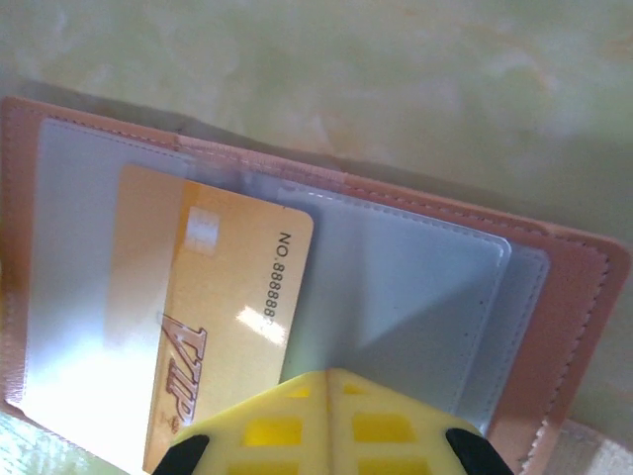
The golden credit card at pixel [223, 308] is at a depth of 102 millimeters.
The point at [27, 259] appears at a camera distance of 118 millimeters.
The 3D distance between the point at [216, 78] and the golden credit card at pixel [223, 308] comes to 59 millimeters.
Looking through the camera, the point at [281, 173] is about 95 millimeters away.
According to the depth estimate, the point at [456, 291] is 87 millimeters from the camera.
